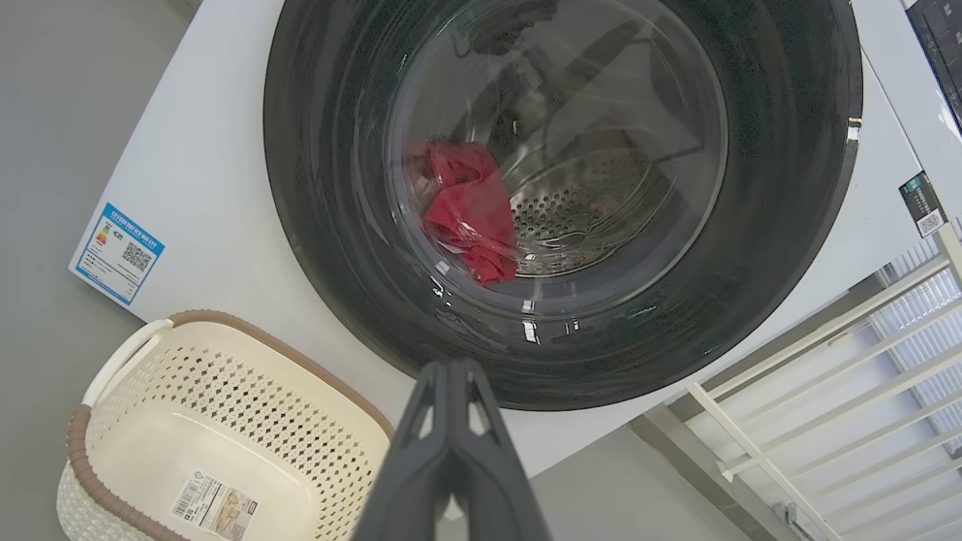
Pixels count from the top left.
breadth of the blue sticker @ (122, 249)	6.2 cm
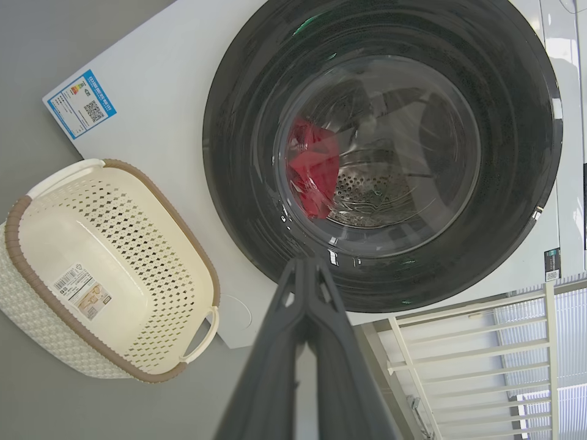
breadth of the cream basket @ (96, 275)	26.9 cm
